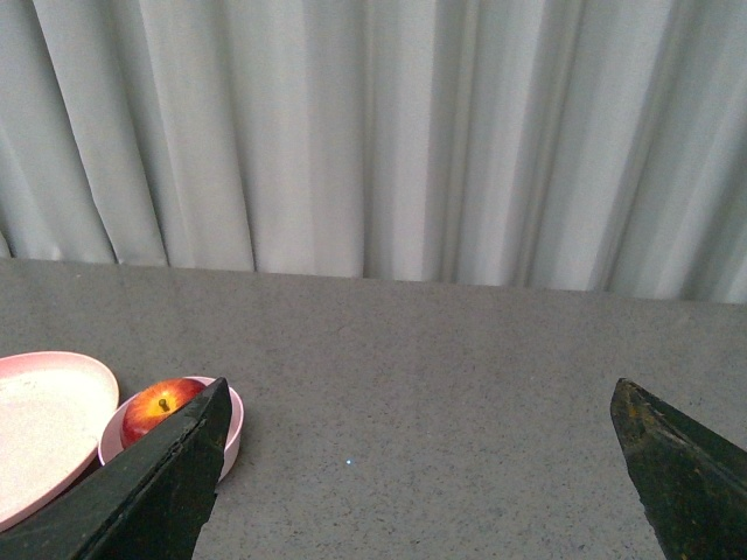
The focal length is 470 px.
**Question:** How much should the claw move across and up or down to aim at the apple seen at x=165, y=397, in cm?
**Answer:** Left: 18.9 cm, down: 21.3 cm.

**Question:** If we only count the gripper's forward direction, how far is the apple seen at x=165, y=397 from the fingertips, in cm?
**Answer:** 22.0 cm.

